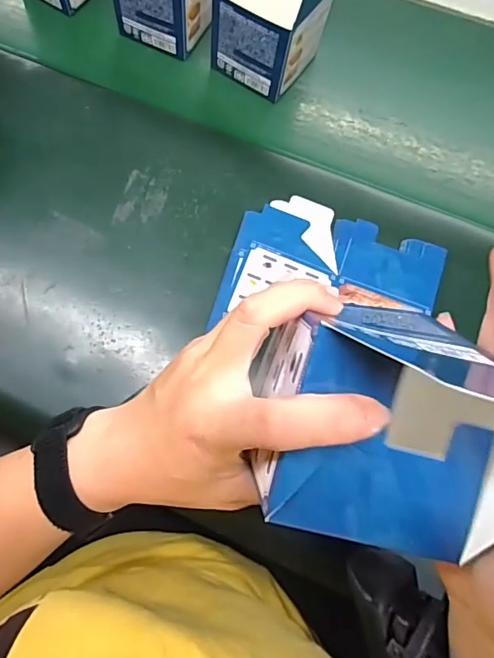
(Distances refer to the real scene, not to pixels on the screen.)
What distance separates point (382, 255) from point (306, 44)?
20.7 cm

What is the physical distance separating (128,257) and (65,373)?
112 mm

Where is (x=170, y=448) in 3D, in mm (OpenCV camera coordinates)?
(-34, 51, 213)

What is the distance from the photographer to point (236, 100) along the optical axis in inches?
17.56

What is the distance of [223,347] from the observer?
207 millimetres

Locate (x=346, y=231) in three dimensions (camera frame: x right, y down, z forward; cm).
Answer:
(8.6, -8.7, 41.0)

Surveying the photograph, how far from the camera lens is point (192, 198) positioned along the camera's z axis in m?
0.413

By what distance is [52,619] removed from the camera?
225 mm

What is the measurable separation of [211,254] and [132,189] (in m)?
0.098

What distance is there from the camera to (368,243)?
410 millimetres

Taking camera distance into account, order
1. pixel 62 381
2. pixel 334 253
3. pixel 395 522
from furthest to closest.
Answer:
pixel 334 253 → pixel 62 381 → pixel 395 522

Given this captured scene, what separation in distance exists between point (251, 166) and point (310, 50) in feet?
0.431

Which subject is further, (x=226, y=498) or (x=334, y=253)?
(x=334, y=253)

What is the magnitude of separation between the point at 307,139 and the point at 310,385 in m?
0.340

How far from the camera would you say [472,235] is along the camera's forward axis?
17.20 inches

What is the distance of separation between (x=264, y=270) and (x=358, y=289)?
0.080 m

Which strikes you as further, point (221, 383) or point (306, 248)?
point (306, 248)

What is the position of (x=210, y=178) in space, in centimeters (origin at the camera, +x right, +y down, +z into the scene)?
(-3.4, -14.2, 41.8)

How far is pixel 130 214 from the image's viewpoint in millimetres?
405

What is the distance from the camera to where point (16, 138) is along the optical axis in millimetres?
403

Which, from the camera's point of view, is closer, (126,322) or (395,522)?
(395,522)

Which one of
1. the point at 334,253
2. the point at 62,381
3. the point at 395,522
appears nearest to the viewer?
the point at 395,522

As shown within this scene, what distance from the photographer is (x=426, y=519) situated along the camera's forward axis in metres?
0.210
